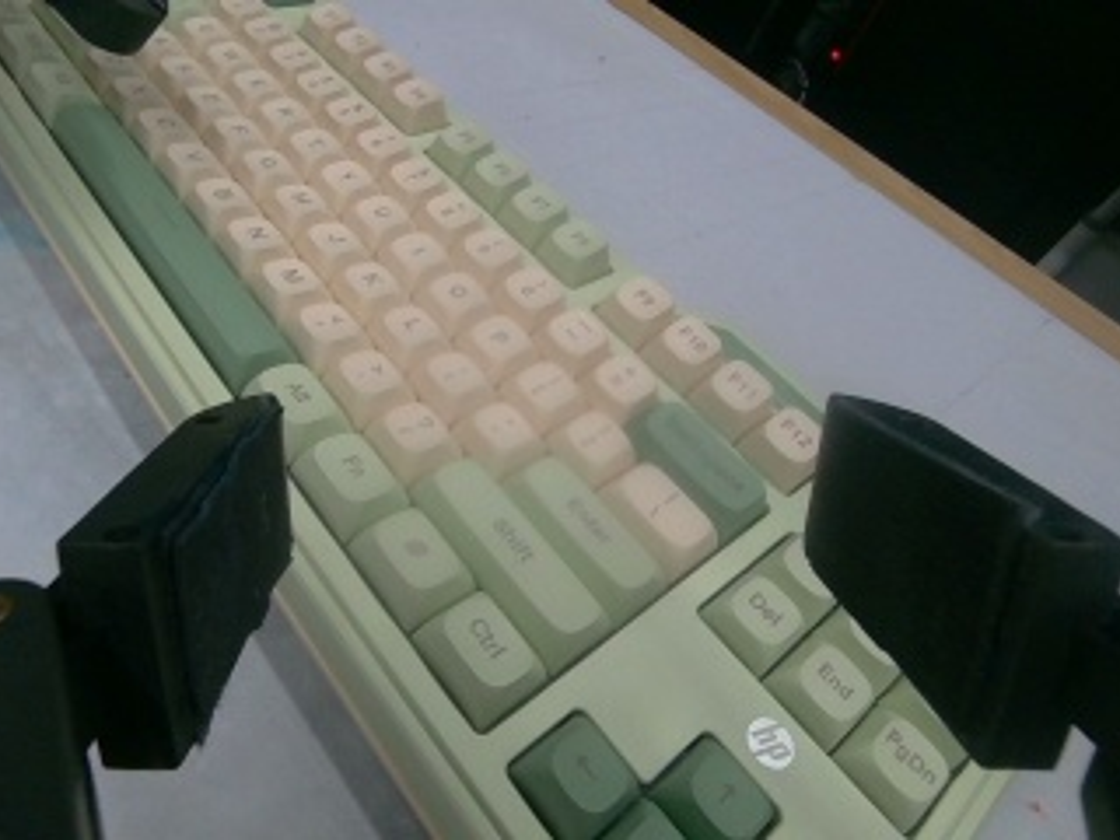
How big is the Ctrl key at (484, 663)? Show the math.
Real size ≈ 2.2 cm
Opposite edges: (444, 610), (515, 705)
Apparent size = √((515 - 444)² + (705 - 610)²) = 119 px
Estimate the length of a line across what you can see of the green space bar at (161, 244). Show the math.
Real size ≈ 1.7 cm
Opposite edges: (141, 259), (195, 220)
Apparent size = √((195 - 141)² + (259 - 220)²) = 67 px
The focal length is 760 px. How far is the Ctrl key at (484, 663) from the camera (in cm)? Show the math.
Distance = focal length × real size / apparent size = 760 × 2.2 / 119 = 14.1 cm
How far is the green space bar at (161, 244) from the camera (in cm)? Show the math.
Distance = focal length × real size / apparent size = 760 × 1.7 / 67 = 19.3 cm
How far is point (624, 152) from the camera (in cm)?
36.3
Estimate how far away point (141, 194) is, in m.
0.206
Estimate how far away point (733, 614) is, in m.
0.164
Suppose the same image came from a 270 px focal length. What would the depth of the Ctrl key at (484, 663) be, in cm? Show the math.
Distance = focal length × real size / apparent size = 270 × 2.2 / 119 = 5.0 cm
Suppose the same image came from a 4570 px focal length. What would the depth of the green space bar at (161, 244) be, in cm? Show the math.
Distance = focal length × real size / apparent size = 4570 × 1.7 / 67 = 116.0 cm
